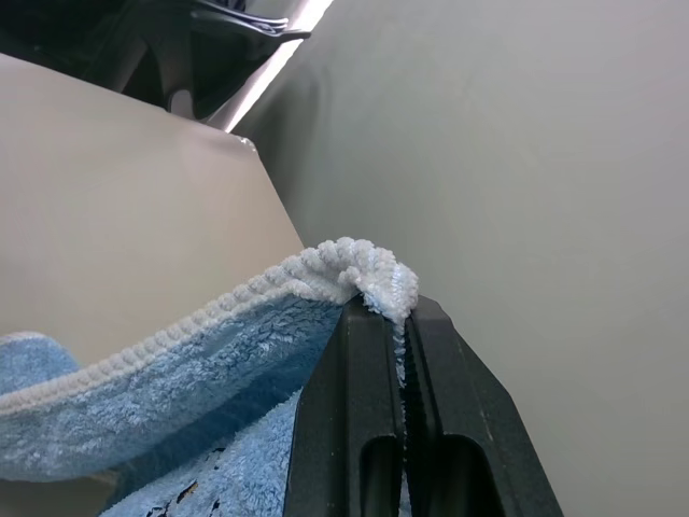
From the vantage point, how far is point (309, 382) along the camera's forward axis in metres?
0.069

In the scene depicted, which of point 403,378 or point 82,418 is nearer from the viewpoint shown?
point 403,378

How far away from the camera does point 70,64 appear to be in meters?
0.783

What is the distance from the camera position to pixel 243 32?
30.33 inches

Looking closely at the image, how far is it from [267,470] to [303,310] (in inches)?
1.36

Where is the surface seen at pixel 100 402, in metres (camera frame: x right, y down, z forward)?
(-0.067, 0.040, 0.118)

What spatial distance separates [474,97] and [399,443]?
0.804 meters

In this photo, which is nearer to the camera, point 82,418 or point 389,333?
point 389,333

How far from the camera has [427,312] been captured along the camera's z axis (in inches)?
3.21

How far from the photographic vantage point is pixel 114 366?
115 millimetres

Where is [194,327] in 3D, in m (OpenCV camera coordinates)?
(-0.035, 0.017, 0.103)

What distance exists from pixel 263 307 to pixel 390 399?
0.041 meters

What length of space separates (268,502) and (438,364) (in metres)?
0.047

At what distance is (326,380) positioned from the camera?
0.230 feet

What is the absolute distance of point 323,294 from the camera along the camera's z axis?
3.67 inches

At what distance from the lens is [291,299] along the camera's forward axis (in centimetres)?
9.5

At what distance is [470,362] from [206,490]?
6.9 centimetres

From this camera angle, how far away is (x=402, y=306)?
8.2cm

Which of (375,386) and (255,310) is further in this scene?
(255,310)

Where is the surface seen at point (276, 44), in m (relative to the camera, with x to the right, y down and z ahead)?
(-0.124, -0.422, 0.829)

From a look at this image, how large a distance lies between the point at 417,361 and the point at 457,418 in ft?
0.039
